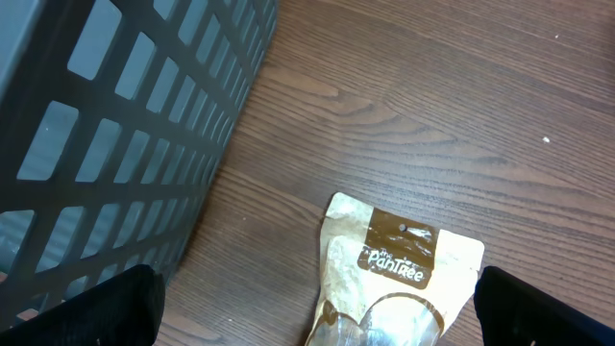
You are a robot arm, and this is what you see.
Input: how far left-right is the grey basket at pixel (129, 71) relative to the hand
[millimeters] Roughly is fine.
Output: 71 to the left
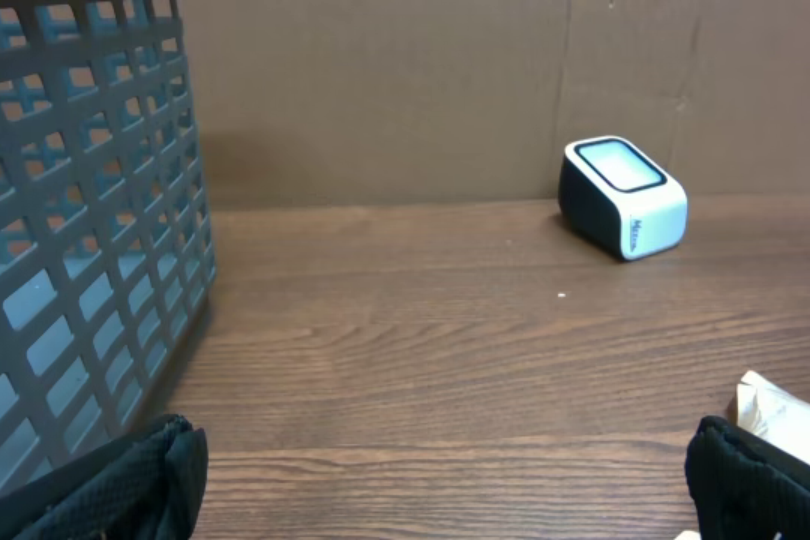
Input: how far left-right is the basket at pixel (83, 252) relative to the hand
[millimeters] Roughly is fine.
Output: 164 to the left
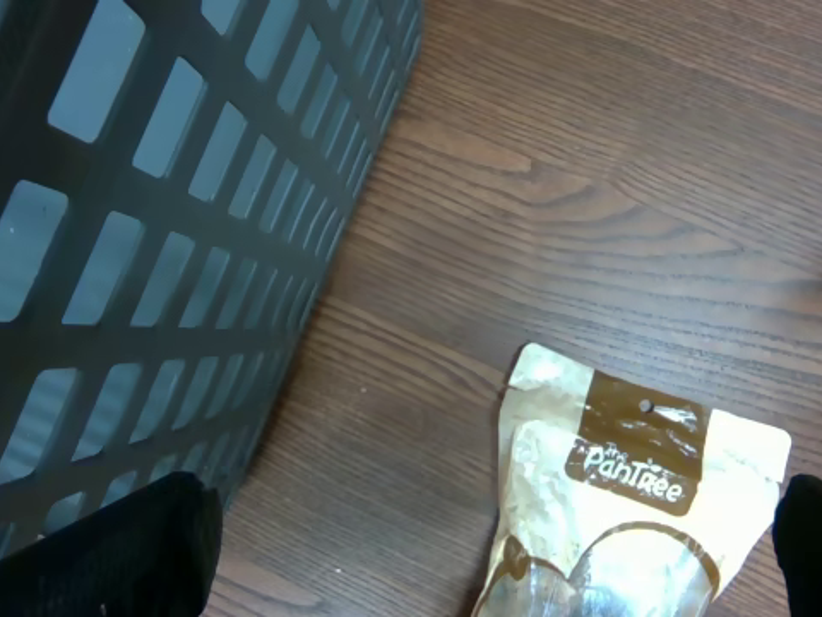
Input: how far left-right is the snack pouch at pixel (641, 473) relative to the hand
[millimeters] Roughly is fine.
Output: 88 to the right
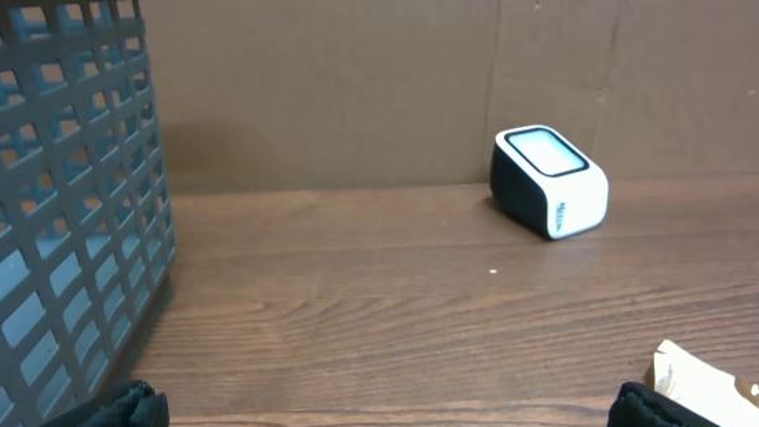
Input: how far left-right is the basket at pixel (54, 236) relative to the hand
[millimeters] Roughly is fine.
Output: 165 to the left
